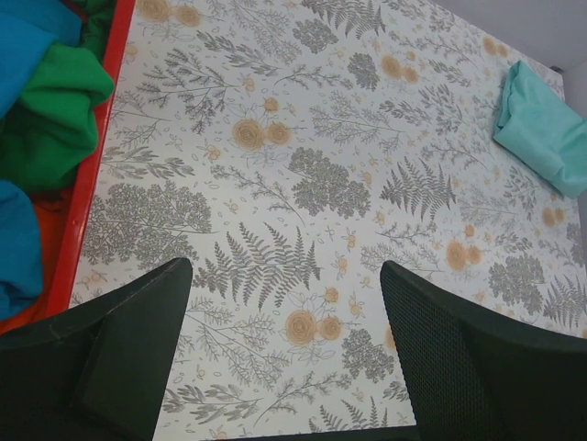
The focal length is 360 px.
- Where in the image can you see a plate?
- plate not found
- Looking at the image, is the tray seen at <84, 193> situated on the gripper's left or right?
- left
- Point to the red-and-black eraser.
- can't see any red-and-black eraser
